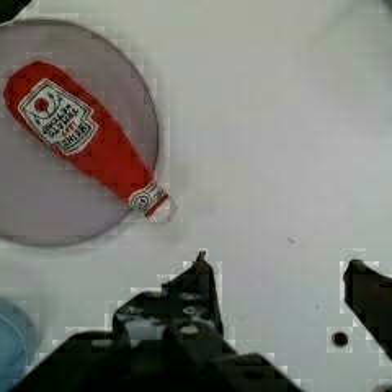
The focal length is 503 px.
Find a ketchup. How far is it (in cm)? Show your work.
Location: (82, 141)
Edge pixels: (74, 165), (114, 120)
Apparent size = sqrt((114 - 74)^2 + (165 - 120)^2) = 60 px
Actual size ≈ 5.9 cm
Distance = focal length * actual size / apparent size = 503 * 5.9 / 60 = 49.5 cm
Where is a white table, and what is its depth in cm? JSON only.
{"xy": [286, 147], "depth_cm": 54.4}
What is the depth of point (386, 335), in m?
0.15
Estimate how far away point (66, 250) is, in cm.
53.7
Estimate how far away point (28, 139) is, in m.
0.53
